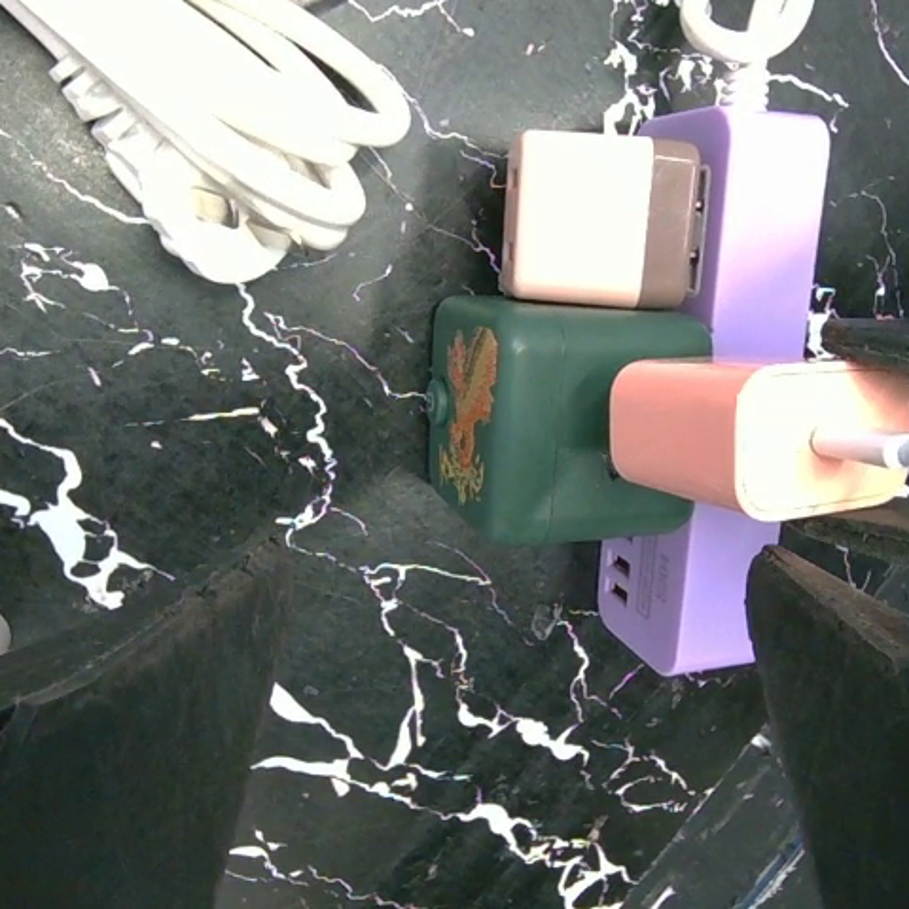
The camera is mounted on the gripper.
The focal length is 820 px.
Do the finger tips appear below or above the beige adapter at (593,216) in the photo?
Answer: below
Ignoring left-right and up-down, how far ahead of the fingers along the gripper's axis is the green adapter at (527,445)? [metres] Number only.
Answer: 0.040
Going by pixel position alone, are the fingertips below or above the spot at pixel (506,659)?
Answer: above
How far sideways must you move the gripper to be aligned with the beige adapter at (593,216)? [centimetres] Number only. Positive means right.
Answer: +1.8
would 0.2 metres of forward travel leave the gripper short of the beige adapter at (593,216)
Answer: nope
